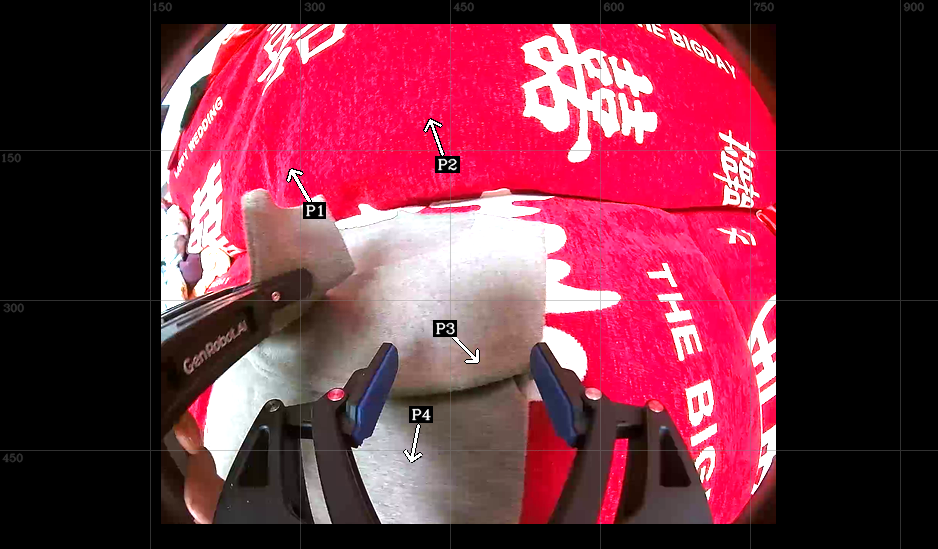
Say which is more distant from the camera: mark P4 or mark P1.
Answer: mark P1
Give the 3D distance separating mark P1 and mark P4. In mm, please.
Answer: ~391 mm
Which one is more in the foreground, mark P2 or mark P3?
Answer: mark P3
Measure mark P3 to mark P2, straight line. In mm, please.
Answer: ~244 mm
